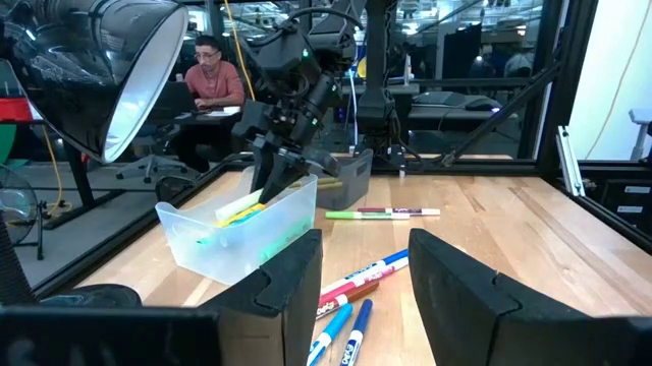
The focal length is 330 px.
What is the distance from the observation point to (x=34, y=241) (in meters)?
2.172

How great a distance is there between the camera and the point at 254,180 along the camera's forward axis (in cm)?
49.1

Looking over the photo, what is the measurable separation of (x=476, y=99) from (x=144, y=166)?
334.6 cm

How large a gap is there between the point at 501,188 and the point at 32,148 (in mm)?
4486

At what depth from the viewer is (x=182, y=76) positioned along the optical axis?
8.416ft

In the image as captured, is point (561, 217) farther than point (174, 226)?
Yes

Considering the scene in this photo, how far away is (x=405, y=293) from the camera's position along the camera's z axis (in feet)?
1.202

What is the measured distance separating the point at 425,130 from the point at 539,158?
1.667ft

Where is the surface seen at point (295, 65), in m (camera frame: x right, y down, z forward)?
(-0.043, -0.157, 0.428)

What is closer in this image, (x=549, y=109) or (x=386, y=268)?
(x=386, y=268)

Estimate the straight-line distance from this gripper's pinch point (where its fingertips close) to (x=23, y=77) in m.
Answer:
0.233

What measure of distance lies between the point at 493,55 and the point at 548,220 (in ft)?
9.651

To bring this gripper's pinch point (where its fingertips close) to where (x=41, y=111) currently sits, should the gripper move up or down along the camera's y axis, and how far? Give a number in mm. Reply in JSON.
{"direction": "up", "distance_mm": 66}

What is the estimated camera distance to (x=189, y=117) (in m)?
2.086

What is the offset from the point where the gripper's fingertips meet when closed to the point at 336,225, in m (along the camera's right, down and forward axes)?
(0.002, 0.044, 0.428)

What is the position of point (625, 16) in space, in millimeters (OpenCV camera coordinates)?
(1950, -1119, 2161)

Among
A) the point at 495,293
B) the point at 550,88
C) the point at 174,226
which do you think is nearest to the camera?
the point at 495,293

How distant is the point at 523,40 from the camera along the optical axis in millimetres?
2967

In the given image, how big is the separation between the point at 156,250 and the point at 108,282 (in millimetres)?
78

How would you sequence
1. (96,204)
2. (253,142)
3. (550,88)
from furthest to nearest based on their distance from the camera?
(96,204) → (550,88) → (253,142)

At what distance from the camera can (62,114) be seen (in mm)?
203

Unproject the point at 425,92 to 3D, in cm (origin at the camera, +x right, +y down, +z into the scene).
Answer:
(47.4, -46.5, 162.2)

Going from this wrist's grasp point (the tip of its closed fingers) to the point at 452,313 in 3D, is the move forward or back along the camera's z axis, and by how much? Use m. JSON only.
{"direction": "back", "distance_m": 0.037}

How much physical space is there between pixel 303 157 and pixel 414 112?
0.873m

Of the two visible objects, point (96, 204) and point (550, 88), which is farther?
point (96, 204)

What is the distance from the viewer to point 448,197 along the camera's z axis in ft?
2.065

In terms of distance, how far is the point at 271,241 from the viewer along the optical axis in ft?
1.387
